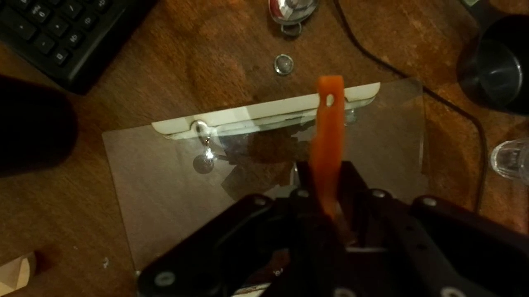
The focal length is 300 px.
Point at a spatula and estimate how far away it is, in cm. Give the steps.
Position in the image: (330, 123)
Endpoints: (310, 146), (343, 149)
Size in the image = sqrt((343 - 310)**2 + (149 - 146)**2) = 33 px
Physical size ~ 1.6 cm
Depth = focal length * physical size / size in the image = 300 * 1.6 / 33 = 14.5 cm
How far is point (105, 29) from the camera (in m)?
0.260
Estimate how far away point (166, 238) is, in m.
0.290
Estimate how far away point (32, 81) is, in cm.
27.7
